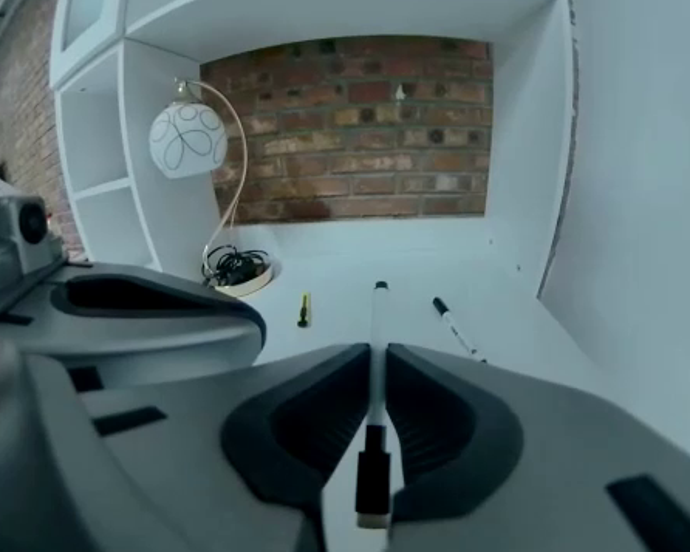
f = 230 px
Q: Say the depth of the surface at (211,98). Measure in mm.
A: 474 mm
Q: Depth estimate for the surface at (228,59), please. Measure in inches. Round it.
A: 17 in
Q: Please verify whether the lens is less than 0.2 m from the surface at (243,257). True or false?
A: false
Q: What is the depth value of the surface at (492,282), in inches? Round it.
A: 16 in
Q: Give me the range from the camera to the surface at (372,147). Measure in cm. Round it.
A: 51 cm
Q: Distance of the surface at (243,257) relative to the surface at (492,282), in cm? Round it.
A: 52 cm
